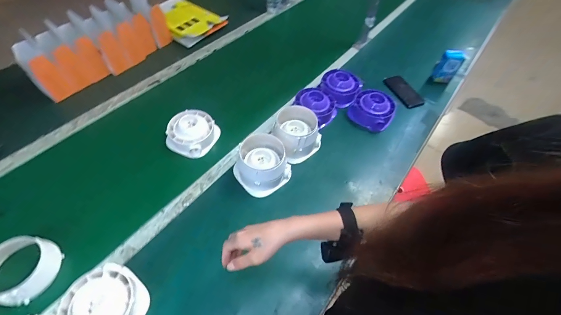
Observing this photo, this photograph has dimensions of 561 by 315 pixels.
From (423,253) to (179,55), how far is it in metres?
1.169

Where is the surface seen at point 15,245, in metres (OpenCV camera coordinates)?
(-0.554, 0.185, 0.560)

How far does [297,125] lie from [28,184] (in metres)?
0.712

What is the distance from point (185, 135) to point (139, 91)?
1.108ft

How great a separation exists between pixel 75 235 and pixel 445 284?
0.822 m

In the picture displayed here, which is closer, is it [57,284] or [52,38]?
[57,284]

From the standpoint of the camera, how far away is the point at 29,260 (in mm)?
563

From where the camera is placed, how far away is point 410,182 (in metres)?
1.117

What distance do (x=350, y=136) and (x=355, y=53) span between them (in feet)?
1.627

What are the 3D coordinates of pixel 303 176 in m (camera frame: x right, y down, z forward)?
(0.063, 0.052, 0.735)

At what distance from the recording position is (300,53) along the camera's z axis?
1.473 m

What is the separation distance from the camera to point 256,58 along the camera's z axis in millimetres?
1568

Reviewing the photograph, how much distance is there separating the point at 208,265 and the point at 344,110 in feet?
2.143

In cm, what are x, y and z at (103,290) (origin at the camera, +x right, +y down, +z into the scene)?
(-34.9, 26.1, 52.8)

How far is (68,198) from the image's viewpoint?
27.07 inches

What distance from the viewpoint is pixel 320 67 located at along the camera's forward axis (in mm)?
1539

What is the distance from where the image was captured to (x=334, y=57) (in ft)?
4.719

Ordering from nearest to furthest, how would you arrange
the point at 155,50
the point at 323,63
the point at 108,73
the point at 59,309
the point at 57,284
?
the point at 59,309 < the point at 57,284 < the point at 108,73 < the point at 155,50 < the point at 323,63

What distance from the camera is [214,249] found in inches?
29.61

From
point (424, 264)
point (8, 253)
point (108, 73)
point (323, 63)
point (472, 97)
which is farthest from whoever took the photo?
point (472, 97)

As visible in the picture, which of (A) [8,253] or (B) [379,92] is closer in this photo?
(A) [8,253]

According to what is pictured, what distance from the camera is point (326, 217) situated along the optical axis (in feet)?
1.404

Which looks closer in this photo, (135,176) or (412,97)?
(135,176)
